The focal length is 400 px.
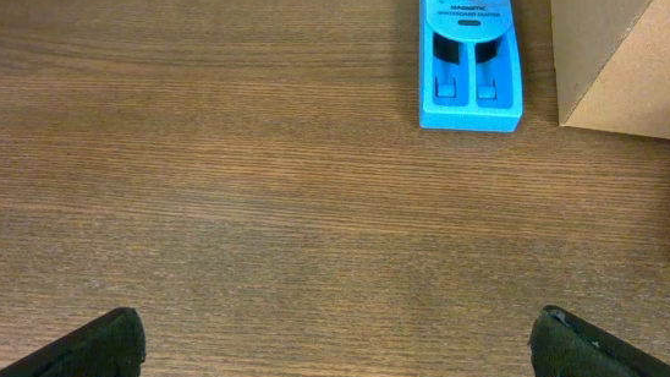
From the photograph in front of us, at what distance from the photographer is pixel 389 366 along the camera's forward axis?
17.1 centimetres

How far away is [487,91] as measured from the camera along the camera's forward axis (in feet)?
0.72

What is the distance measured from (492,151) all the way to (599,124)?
0.191ft

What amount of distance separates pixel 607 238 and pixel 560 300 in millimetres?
42

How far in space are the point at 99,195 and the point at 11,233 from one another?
4.8cm

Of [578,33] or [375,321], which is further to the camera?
[578,33]

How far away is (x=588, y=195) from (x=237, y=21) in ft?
0.81

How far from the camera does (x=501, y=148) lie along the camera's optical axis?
218mm

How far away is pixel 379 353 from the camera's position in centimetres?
17.4

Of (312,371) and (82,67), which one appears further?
(82,67)

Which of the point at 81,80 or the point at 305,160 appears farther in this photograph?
the point at 81,80

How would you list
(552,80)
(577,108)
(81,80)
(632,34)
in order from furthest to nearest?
(81,80), (552,80), (577,108), (632,34)

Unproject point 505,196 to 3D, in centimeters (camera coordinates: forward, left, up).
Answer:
(20.5, -8.9, -0.4)

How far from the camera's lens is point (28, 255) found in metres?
0.21

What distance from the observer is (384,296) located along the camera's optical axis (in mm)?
185

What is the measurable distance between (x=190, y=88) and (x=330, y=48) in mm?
95

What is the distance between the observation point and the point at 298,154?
0.23 metres

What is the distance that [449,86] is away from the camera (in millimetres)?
220

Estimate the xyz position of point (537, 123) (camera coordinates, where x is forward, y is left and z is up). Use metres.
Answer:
(0.225, -0.116, 0.038)

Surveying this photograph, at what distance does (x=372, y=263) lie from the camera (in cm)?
19.3

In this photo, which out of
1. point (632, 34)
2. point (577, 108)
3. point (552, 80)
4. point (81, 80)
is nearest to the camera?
point (632, 34)

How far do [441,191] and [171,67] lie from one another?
0.631 ft

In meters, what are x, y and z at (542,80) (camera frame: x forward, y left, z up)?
(0.239, -0.127, 0.066)
